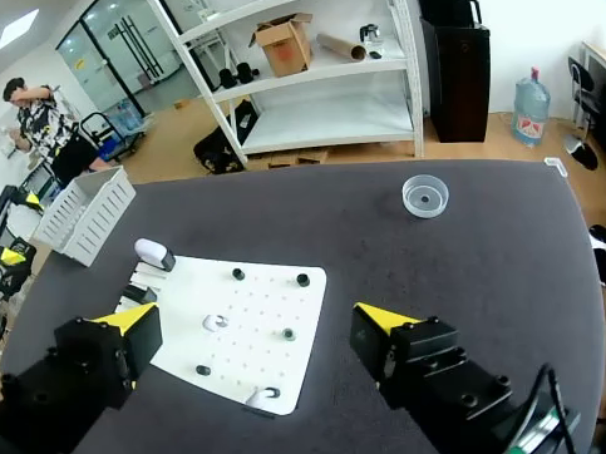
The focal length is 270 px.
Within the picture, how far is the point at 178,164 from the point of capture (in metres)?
2.124

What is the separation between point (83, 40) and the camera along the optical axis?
6.917ft

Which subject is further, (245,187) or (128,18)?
(128,18)

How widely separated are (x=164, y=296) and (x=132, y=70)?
13.370 feet

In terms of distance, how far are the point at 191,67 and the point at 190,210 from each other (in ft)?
3.995

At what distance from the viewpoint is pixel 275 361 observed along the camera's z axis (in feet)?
0.775

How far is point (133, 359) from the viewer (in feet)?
0.233

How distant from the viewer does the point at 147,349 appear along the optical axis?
3.26 inches

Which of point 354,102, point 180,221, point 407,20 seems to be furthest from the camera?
point 354,102

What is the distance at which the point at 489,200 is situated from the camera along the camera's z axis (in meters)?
0.283

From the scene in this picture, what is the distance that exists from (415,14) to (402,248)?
1662 millimetres

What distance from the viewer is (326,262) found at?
0.981 feet

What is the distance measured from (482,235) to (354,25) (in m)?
1.577

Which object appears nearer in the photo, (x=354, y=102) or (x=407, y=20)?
(x=407, y=20)

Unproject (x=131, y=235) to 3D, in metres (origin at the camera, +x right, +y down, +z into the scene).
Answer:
(-0.330, 0.019, 0.437)

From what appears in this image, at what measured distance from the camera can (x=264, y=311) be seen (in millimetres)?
273

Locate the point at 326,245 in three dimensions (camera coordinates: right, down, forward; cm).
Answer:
(2.8, 2.2, 31.4)

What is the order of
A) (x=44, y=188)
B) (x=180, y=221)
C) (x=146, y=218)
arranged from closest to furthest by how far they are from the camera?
(x=180, y=221) < (x=146, y=218) < (x=44, y=188)

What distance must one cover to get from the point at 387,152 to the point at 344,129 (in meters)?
0.289

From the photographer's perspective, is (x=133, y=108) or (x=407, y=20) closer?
(x=407, y=20)

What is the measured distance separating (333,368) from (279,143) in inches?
59.76

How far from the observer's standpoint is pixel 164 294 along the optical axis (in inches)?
12.57

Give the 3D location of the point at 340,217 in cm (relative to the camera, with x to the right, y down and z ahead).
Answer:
(4.8, -1.2, 33.5)
